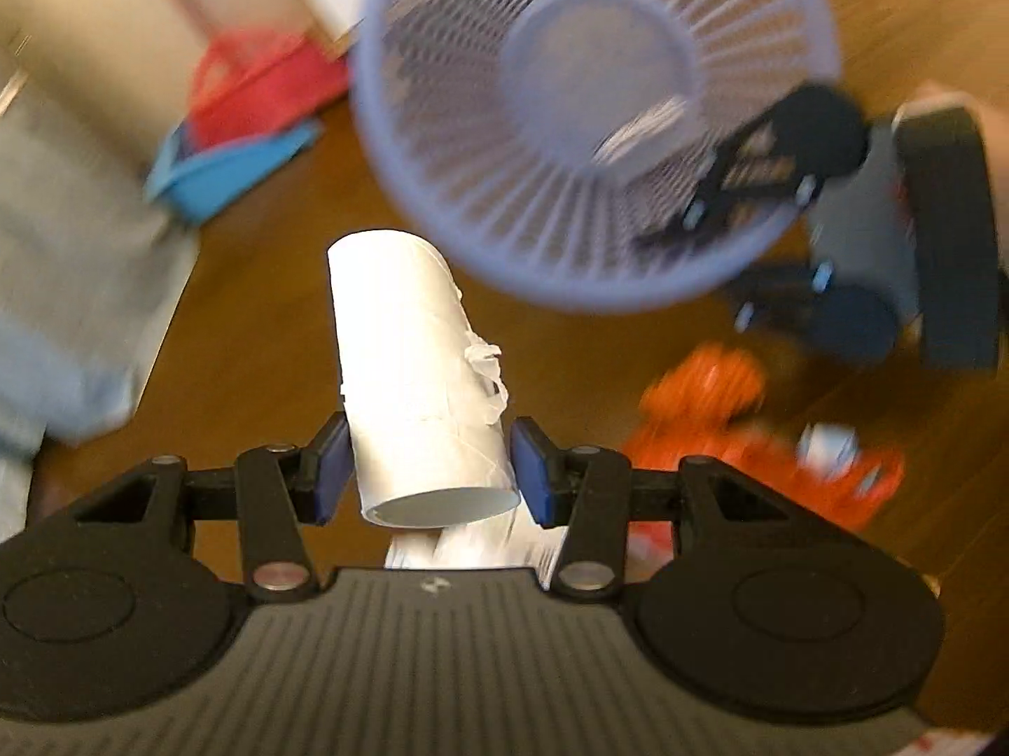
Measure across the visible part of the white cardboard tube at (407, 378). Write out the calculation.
Actual size ≈ 4.5 cm
Edges: (342, 390), (498, 363)
Size in the image = √((498 − 342)² + (390 − 363)²) = 158 px
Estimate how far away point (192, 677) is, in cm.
4.1
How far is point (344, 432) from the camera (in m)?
0.131
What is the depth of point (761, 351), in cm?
27.2
